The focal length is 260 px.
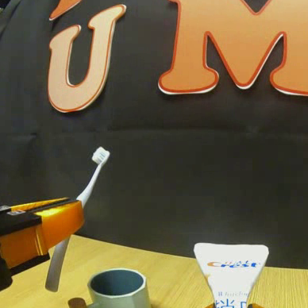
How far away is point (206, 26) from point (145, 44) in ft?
0.434

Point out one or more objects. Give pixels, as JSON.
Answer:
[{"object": "toothbrush", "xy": [85, 187]}, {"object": "white toothpaste tube", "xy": [231, 285]}, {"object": "pale blue-grey cup", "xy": [122, 293]}]

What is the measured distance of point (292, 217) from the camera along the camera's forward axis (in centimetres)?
37.8

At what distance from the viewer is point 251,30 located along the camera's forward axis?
1.233ft

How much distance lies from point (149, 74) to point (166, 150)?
0.178 meters

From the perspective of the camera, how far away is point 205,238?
1.531 ft

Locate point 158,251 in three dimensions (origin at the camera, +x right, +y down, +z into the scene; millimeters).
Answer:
(1, 241, 526)

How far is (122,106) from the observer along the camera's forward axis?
0.532 m

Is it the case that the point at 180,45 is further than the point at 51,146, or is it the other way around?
the point at 51,146

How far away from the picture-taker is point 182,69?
1.480 feet

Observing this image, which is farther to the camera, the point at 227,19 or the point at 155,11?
the point at 155,11

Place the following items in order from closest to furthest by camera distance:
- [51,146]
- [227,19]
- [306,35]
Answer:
[306,35]
[227,19]
[51,146]

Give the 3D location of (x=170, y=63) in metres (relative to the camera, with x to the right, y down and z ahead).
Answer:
(0.019, -0.199, 0.465)

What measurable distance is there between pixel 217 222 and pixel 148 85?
1.093 feet

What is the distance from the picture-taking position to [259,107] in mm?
389

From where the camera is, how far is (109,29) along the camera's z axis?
53.9 centimetres

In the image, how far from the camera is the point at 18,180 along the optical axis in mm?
732

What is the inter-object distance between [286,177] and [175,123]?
22.6 centimetres
